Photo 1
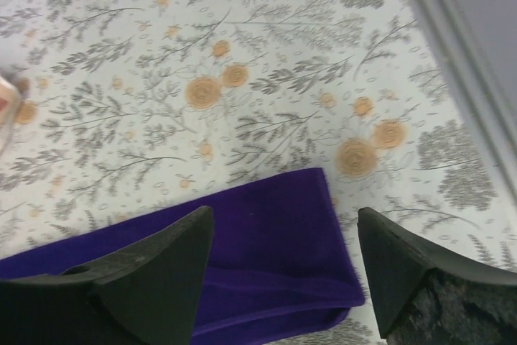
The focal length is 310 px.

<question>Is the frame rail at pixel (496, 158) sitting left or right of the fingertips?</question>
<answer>Right.</answer>
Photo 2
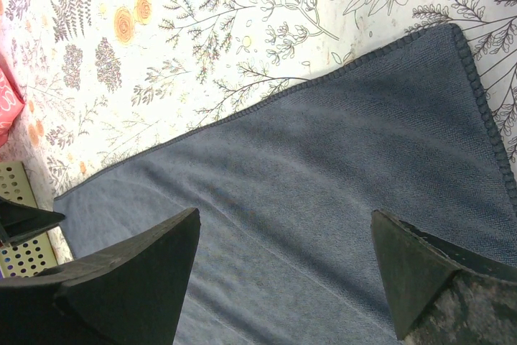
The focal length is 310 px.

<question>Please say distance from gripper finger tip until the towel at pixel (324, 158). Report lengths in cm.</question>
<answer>9.7 cm.</answer>
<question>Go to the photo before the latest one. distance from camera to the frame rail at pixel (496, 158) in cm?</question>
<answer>29.5 cm.</answer>
